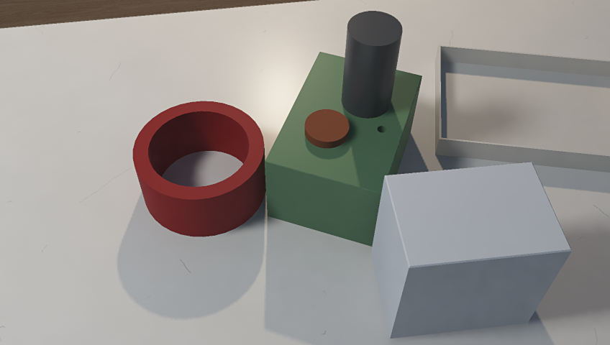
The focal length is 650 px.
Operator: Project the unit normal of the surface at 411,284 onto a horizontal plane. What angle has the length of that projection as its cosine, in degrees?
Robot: About 0°.
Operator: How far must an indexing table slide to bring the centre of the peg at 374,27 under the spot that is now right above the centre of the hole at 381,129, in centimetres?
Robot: About 3.1 centimetres.
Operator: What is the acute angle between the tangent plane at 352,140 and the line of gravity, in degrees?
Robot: About 89°.
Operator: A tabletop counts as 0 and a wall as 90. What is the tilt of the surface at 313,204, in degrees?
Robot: About 90°.
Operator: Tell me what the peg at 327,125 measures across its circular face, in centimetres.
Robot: About 3.2 centimetres.
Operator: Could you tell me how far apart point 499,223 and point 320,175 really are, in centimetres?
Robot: About 12.5 centimetres.
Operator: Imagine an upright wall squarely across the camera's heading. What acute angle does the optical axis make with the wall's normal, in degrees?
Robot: About 51°.
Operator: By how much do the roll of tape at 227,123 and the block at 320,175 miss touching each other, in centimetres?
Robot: About 0.9 centimetres.
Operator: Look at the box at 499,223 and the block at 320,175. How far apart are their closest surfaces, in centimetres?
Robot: About 0.6 centimetres.
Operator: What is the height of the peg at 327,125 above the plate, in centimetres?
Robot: About 0.7 centimetres.
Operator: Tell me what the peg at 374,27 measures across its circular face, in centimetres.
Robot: About 3.8 centimetres.
